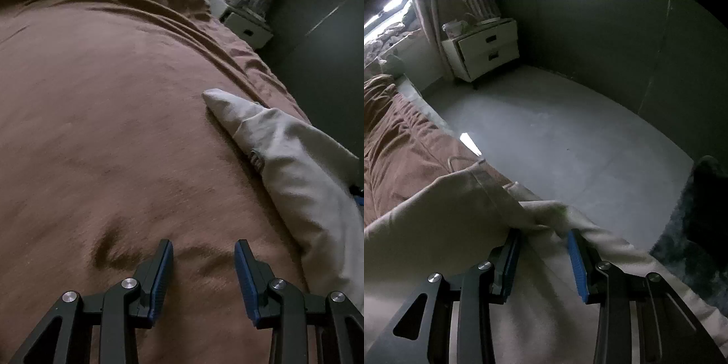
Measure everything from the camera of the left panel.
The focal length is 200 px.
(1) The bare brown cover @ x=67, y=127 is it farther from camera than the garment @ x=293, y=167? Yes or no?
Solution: no
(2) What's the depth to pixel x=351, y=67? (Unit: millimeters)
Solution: It's 657 millimeters away.
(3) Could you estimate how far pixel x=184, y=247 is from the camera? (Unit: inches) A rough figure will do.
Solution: It's about 5 inches away.
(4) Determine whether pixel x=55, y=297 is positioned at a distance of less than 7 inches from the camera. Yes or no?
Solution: yes
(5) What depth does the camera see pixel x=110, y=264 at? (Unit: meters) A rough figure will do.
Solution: About 0.10 meters from the camera.
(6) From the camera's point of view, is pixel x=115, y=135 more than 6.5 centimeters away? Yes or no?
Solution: yes
